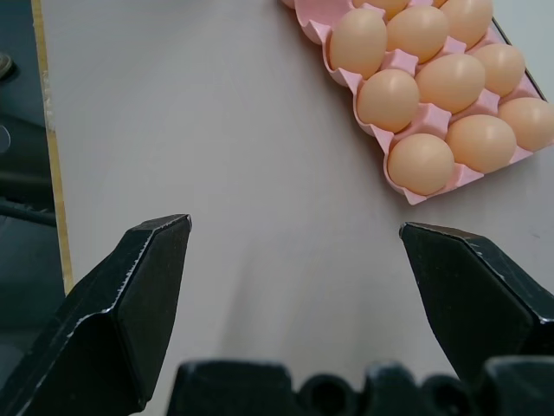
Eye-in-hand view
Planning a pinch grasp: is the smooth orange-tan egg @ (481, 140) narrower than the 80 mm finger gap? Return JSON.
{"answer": true}
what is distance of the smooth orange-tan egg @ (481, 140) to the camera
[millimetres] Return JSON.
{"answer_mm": 213}
